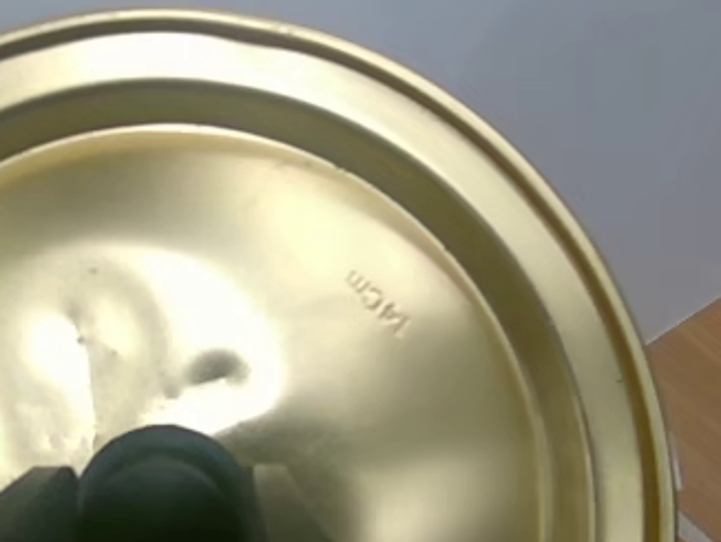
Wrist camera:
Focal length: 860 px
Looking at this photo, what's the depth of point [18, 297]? Around 13.9 cm.
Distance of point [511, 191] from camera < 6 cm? No.
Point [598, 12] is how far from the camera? Around 41.1 cm.
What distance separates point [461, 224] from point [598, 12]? Around 29.9 cm.
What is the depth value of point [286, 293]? Around 14.6 cm.
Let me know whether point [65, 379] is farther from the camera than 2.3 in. Yes.
